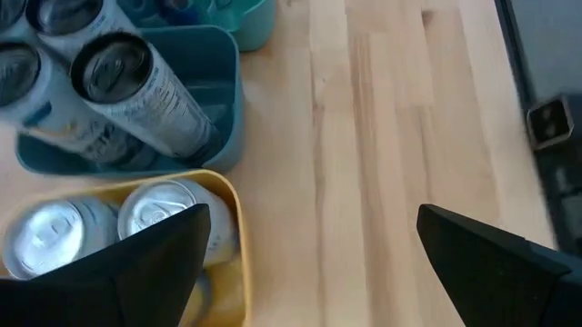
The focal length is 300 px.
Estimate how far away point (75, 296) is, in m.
0.049
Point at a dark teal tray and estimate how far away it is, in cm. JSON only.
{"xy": [196, 48], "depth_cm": 30.7}
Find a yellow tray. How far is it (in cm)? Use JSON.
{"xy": [229, 275], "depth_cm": 29.5}
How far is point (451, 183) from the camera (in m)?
0.307
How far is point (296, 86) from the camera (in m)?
0.350
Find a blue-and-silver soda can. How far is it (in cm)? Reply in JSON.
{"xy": [128, 85], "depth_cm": 18.5}
